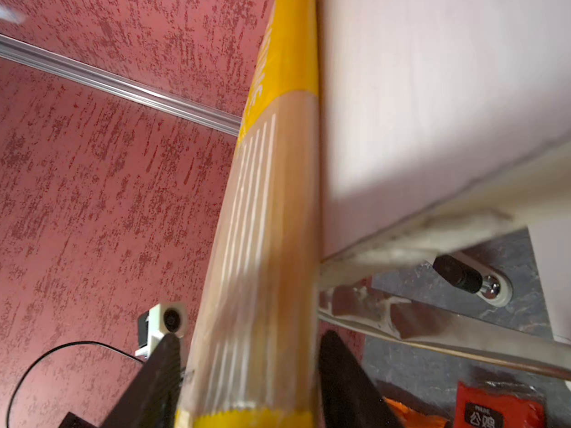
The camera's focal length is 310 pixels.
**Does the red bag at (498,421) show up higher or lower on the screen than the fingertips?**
The red bag at (498,421) is lower in the camera image.

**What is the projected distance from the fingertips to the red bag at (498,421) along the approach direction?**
About 0.113 metres, forward only.

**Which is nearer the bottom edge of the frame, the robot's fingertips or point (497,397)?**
Point (497,397) is nearer the bottom of the frame than the robot's fingertips.

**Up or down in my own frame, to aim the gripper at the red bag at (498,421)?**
Go down.

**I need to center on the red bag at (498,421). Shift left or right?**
Going by the photo, right.

